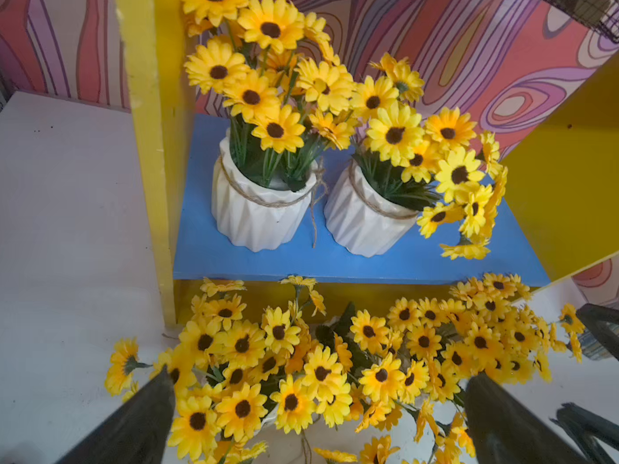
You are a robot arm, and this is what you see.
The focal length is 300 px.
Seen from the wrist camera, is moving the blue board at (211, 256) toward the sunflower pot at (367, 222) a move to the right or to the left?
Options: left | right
right
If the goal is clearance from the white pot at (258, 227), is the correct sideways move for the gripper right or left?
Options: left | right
right
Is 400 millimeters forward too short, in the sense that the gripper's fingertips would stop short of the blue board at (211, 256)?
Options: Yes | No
No
